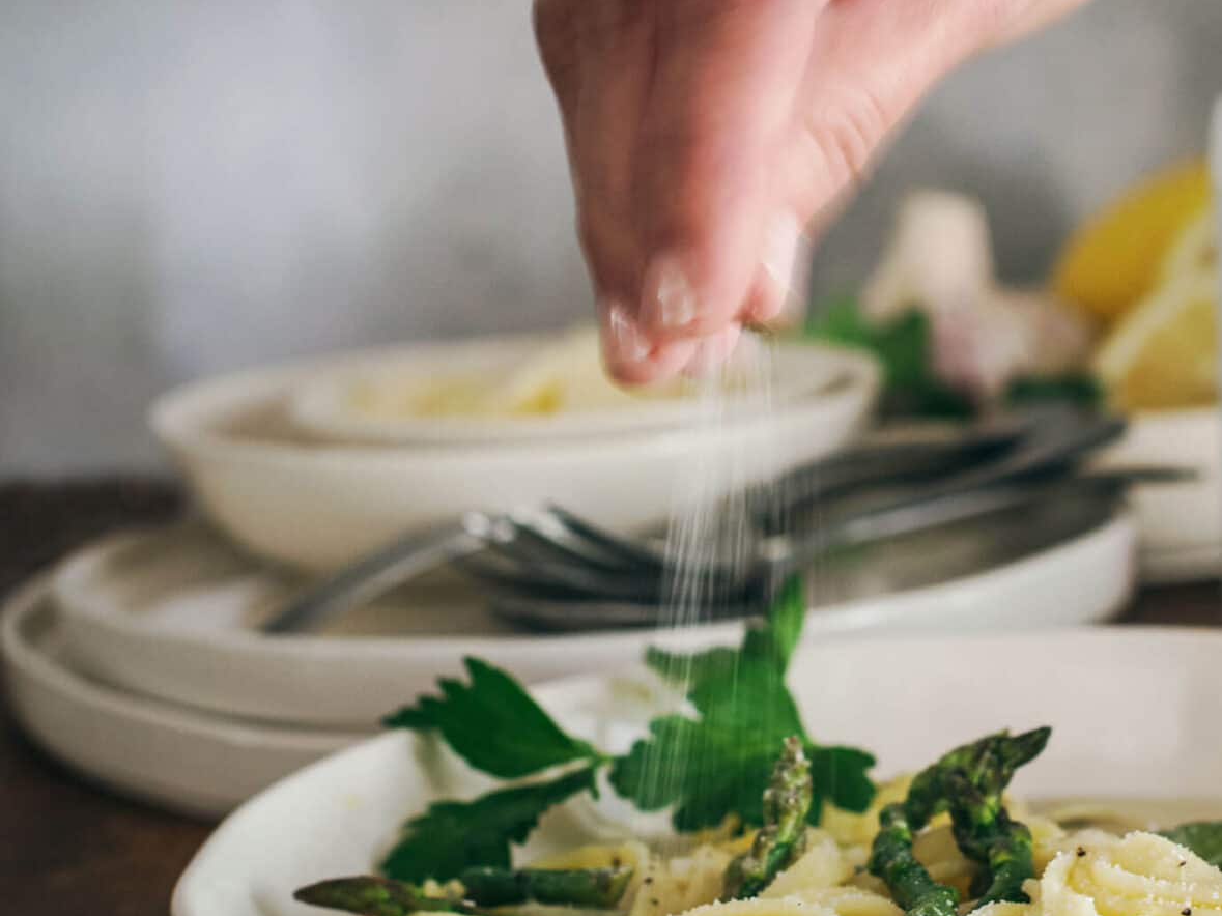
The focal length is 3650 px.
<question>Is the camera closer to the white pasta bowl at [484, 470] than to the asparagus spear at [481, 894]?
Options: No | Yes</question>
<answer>No</answer>
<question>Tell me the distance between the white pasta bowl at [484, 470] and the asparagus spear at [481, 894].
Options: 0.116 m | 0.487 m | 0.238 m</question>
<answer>0.238 m</answer>
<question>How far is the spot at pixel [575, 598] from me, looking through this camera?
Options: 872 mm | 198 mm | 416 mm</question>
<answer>872 mm</answer>
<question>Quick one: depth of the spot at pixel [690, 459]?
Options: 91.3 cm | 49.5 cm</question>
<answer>91.3 cm</answer>
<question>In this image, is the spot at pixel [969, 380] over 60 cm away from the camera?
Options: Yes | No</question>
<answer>Yes</answer>
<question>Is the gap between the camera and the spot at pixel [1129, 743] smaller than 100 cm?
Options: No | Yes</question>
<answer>Yes</answer>
